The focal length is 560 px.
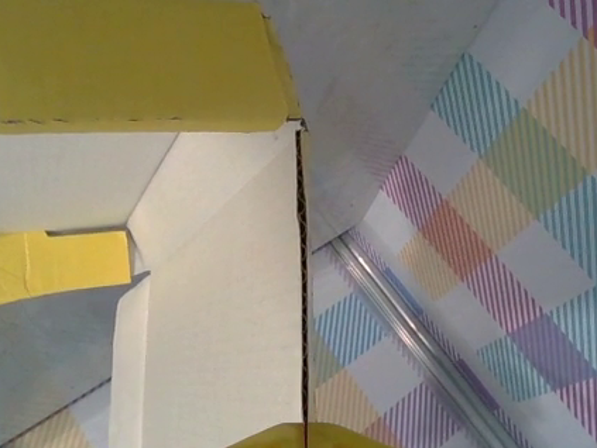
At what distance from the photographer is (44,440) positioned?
2.314 feet

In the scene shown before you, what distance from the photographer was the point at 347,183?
2.139ft

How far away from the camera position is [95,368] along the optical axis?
0.619 meters

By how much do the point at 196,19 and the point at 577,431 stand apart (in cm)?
73.8

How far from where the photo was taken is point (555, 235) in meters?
0.561

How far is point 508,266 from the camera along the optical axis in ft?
2.095

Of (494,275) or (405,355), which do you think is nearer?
(494,275)

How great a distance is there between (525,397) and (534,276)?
218 mm

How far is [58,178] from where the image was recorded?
224mm

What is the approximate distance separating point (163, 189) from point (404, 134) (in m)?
0.444

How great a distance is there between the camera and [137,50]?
0.112m

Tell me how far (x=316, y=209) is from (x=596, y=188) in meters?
0.295

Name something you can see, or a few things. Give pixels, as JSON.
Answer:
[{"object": "box", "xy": [213, 369]}]

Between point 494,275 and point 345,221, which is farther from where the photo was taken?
point 345,221

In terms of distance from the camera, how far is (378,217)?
2.652 feet

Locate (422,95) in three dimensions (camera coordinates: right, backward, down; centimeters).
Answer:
(12.5, -56.1, -13.0)

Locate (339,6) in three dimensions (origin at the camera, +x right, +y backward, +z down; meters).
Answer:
(0.025, -0.338, -0.131)

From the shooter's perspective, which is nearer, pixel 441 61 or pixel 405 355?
pixel 441 61
